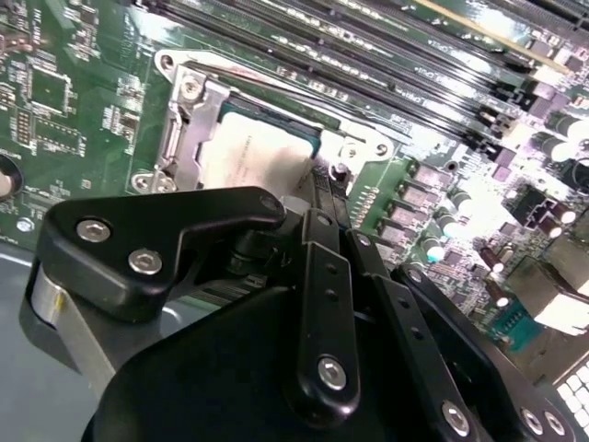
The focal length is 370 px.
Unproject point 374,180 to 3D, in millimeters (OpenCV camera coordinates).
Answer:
(36, -17, 163)

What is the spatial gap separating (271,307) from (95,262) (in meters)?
0.036

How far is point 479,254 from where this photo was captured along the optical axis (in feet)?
0.587

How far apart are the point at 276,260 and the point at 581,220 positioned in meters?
0.147

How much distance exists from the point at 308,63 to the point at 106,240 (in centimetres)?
10.2

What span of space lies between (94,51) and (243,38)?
6.1 centimetres

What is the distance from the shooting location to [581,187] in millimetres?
147

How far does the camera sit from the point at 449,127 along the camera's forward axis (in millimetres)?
148

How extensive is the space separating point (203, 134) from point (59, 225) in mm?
87

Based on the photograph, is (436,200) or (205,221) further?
(436,200)

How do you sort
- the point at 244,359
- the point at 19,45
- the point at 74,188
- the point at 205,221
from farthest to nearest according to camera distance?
the point at 74,188, the point at 19,45, the point at 205,221, the point at 244,359

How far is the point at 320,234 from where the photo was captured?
0.107m

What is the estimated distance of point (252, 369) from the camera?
6.5cm

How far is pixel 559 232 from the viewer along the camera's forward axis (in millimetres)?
158

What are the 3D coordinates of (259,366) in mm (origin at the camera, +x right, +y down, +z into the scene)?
(-6, 27, 66)

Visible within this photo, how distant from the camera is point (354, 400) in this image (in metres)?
0.062

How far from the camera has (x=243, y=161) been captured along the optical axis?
0.154 metres

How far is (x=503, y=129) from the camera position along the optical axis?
0.447ft

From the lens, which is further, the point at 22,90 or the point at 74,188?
the point at 74,188

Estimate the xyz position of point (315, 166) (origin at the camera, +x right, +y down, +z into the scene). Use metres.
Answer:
(0.009, -0.022, 0.154)

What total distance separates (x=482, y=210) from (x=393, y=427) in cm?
12.9

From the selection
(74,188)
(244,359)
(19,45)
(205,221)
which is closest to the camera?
(244,359)

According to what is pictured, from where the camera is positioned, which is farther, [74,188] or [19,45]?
[74,188]
